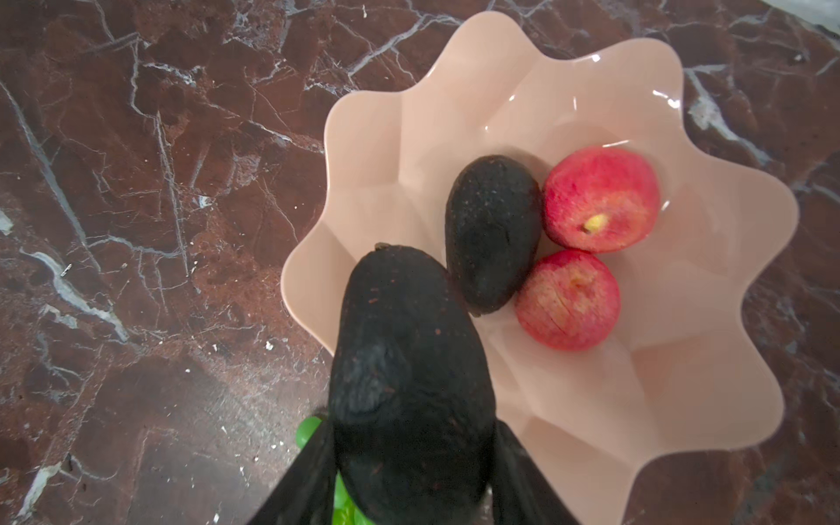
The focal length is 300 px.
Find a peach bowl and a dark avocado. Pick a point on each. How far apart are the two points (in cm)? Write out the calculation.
Peach bowl: at (675, 387), depth: about 15.6 cm
Dark avocado: at (494, 206), depth: about 16.4 cm
Offset in the image plane: about 13.1 cm
Depth offset = 16.4 - 15.6 = 0.8 cm
Straight-line distance = sqrt(offset in the image plane^2 + depth offset^2) = sqrt(13.1^2 + 0.8^2) = 13.1 cm
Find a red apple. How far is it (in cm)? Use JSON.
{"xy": [602, 187], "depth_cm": 14.7}
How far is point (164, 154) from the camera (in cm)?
25.0
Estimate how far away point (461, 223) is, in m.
0.170
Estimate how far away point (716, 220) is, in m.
0.163
